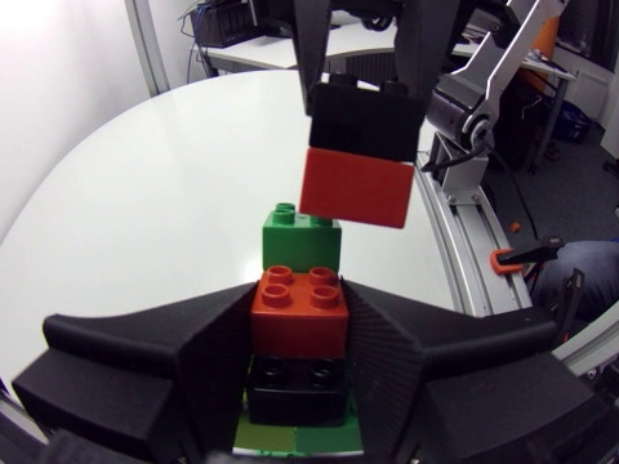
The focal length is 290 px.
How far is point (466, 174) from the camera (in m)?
0.326
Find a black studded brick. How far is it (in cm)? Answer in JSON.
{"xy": [299, 386], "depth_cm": 7.7}
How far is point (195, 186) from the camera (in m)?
0.463
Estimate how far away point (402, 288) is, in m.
0.306
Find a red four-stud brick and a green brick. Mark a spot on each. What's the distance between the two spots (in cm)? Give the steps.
Red four-stud brick: pixel (299, 295), depth: about 9.7 cm
Green brick: pixel (301, 235), depth: about 11.5 cm
Gap in the image plane: about 1.9 cm
Depth gap = 11.5 - 9.7 = 1.8 cm
Distance = sqrt(gap in the image plane^2 + depth gap^2) = sqrt(1.9^2 + 1.8^2) = 2.6 cm
